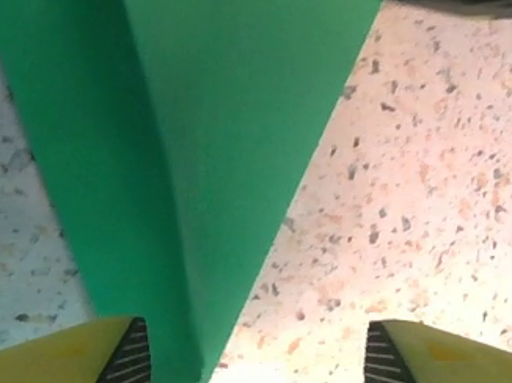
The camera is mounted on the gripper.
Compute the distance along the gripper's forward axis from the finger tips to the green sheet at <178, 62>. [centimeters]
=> 4.3
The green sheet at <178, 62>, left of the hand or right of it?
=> left
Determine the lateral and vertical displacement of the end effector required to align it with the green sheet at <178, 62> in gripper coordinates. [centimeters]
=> 1.6 to the left, 2.9 up
